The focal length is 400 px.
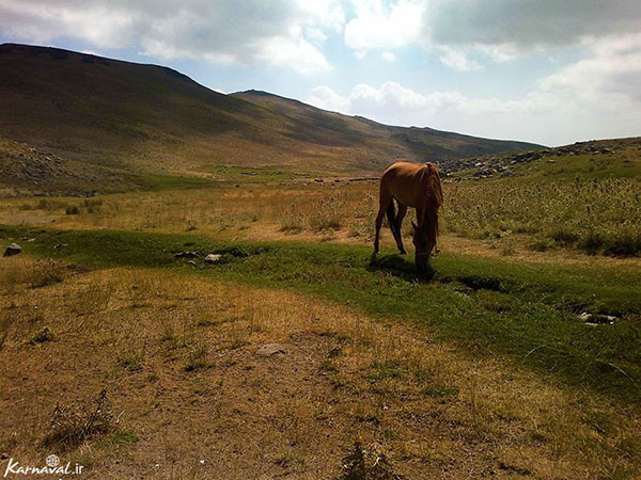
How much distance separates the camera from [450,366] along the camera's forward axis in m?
6.57

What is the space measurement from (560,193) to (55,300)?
64.9 ft

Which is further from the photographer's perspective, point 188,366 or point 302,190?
point 302,190

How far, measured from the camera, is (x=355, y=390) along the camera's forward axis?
6047mm

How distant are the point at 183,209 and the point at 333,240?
14.8 m

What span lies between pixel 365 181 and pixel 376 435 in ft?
174

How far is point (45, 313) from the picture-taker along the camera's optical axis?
386 inches

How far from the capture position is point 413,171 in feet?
39.5

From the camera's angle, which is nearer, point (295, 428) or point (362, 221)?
point (295, 428)

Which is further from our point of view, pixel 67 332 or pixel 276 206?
pixel 276 206

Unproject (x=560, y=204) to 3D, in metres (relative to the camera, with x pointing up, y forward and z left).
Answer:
(1.42, 15.75, -9.51)

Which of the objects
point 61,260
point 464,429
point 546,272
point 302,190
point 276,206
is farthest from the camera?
point 302,190

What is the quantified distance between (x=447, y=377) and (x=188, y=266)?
1063cm

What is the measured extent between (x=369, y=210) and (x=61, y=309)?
586 inches

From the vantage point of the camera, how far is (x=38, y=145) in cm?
6656

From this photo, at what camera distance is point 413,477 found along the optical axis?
14.1 feet

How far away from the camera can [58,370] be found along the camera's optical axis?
7.04 metres

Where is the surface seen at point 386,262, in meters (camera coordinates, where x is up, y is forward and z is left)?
(-0.70, 12.11, -2.00)

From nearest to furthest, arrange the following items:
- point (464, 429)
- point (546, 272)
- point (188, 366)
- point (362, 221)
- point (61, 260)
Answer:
point (464, 429), point (188, 366), point (546, 272), point (61, 260), point (362, 221)

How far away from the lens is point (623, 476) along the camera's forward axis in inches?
162

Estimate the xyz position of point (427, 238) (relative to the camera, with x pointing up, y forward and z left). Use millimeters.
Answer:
(43, 10562, -2856)

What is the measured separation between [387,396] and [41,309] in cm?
912

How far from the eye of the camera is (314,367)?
692 cm
